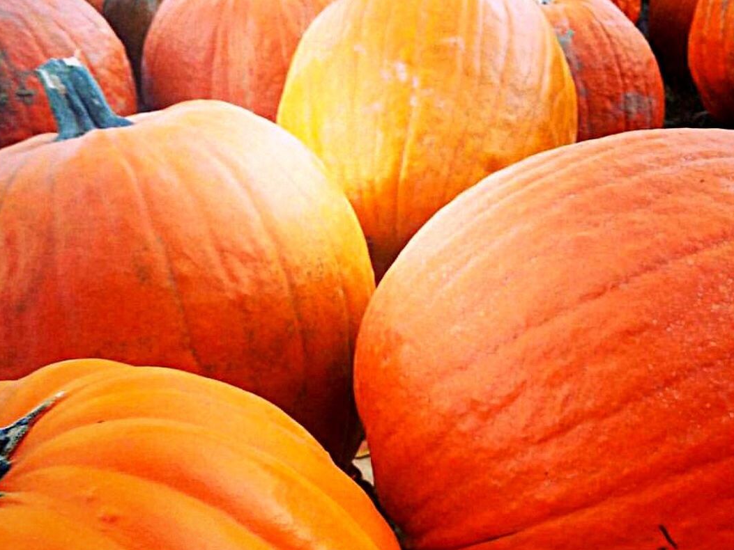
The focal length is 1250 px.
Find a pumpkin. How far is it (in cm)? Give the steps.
Pixel: (426, 95)
Endpoints: (314, 152), (551, 27)
Size in pixels = √((551 - 314)² + (152 - 27)²) = 268 px
Actual size ≈ 25.0 cm
Depth = focal length · actual size / size in pixels = 1250 · 25.0 / 268 = 116.6 cm
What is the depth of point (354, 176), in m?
1.167
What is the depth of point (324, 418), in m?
1.018
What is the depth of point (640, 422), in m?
0.791
